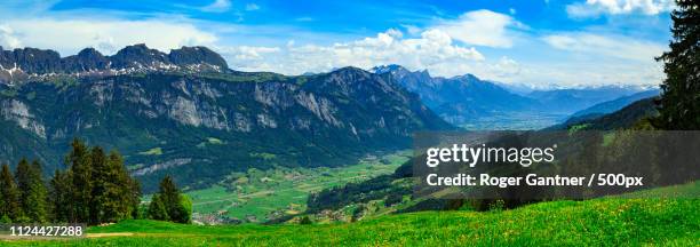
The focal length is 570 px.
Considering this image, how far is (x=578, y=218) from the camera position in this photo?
20062mm

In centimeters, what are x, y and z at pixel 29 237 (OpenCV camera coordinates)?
(-2773, 984, 4938)

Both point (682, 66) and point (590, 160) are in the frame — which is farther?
point (590, 160)

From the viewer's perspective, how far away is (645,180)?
4888cm

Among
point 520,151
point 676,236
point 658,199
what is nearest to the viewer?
point 676,236

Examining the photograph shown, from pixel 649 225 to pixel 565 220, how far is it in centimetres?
271

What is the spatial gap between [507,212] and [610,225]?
8.29 meters

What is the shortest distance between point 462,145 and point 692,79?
23055 millimetres

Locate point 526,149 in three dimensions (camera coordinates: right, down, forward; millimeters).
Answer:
(14677, 2137, 47438)

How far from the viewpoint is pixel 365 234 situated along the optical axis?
84.4 ft

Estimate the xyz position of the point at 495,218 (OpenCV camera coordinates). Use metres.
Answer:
(6.09, 3.99, 23.86)

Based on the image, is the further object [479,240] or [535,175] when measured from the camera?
[535,175]

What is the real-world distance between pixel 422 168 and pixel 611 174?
20.1 m

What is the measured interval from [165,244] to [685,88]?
149ft

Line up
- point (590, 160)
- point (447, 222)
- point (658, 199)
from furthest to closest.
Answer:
point (590, 160) > point (447, 222) > point (658, 199)

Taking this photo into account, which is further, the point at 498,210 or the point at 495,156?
the point at 495,156

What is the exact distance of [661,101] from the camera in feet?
182

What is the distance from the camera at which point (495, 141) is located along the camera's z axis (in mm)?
71750

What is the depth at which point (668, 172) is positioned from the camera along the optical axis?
47188mm

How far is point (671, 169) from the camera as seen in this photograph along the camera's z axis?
47.0m

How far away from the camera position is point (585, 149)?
74.6 meters

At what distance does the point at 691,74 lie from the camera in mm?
50375

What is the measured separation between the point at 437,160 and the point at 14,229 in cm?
4065
